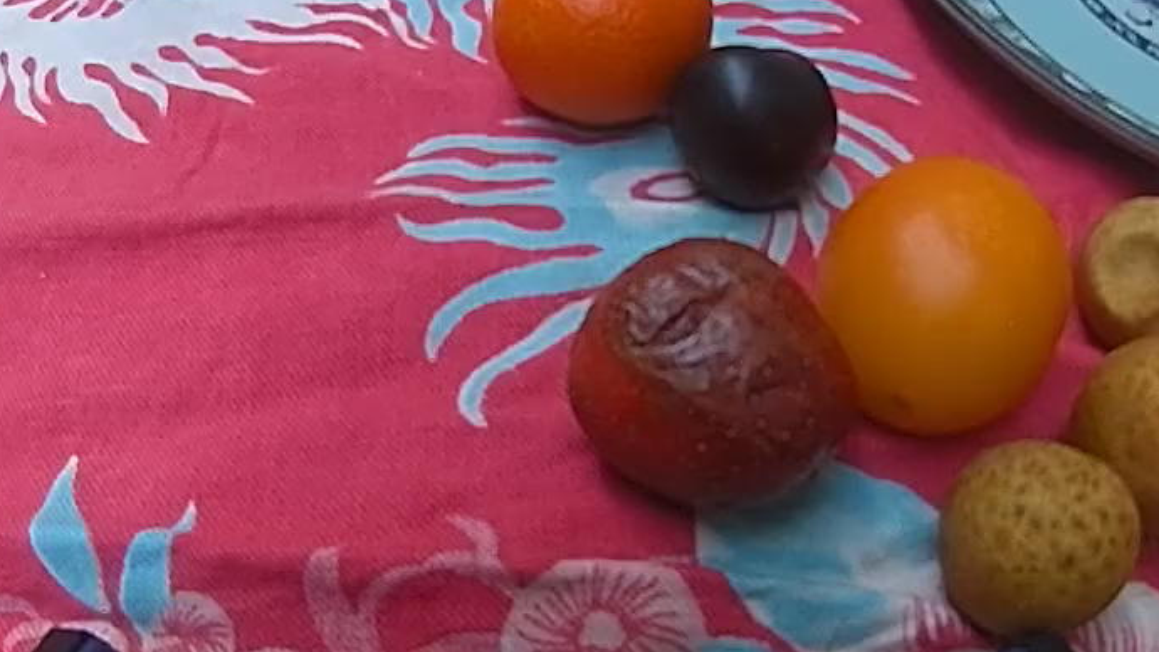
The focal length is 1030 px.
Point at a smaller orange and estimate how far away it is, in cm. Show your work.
Pixel: (598, 9)
Edge pixels: (491, 18), (711, 18)
Apparent size = 711 − 491 = 220 px
True size ≈ 3.3 cm
Depth = focal length × true size / apparent size = 1030 × 3.3 / 220 = 15.4 cm
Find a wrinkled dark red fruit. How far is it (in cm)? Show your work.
Pixel: (711, 380)
Edge pixels: (630, 266), (782, 493)
Apparent size = √((782 − 630)² + (493 − 266)²) = 273 px
True size ≈ 3.0 cm
Depth = focal length × true size / apparent size = 1030 × 3.0 / 273 = 11.3 cm
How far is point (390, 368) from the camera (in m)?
0.137
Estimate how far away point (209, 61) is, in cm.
17.3
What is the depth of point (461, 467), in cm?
12.7
